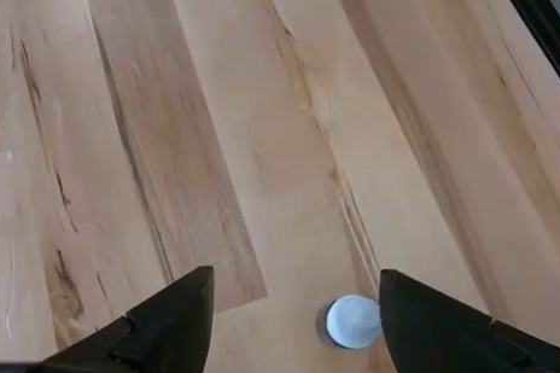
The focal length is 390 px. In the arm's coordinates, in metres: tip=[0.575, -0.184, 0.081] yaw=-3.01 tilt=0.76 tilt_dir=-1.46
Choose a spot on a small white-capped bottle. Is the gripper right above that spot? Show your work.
Small white-capped bottle: at (354, 322)
Spot straight below the gripper: (291, 322)
Gap right in the picture ≈ 0.017 m
Gap up in the picture ≈ -0.006 m
Picture right, in the arm's axes = (cos(yaw), sin(yaw)) = (cos(-3.01), sin(-3.01)) = (-0.991, -0.131)
Picture up, in the arm's axes = (-sin(yaw), cos(yaw)) = (0.131, -0.991)
Move = gap right × picture right + gap up × picture up = 0.017 × (-0.991, -0.131) + (-0.006) × (0.131, -0.991) = (-0.018, 0.004) m
Target = tip + move = (0.575, -0.184) + (-0.018, 0.004) = (0.557, -0.180) m
Length of the move = √((-0.018)² + 0.004²) = 0.018 m
Lined up (within 0.02 m)? 0.018 < 0.02, so yes
